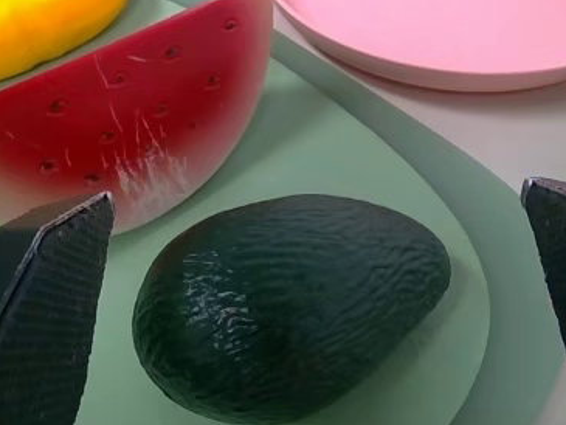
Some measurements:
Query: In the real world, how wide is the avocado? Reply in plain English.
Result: Around 72 millimetres across.
